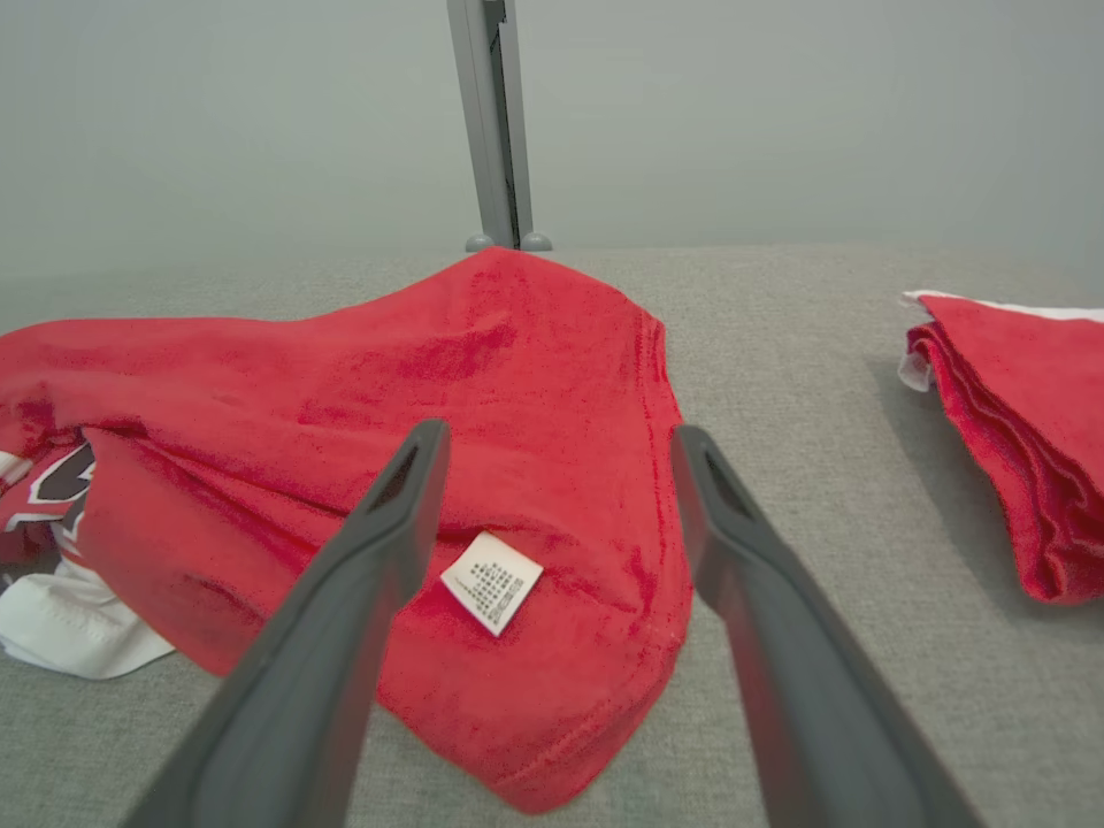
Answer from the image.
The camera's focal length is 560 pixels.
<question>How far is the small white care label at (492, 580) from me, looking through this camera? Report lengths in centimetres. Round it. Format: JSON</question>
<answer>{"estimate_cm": 18}</answer>
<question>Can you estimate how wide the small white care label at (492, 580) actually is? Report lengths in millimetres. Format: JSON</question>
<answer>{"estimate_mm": 25}</answer>
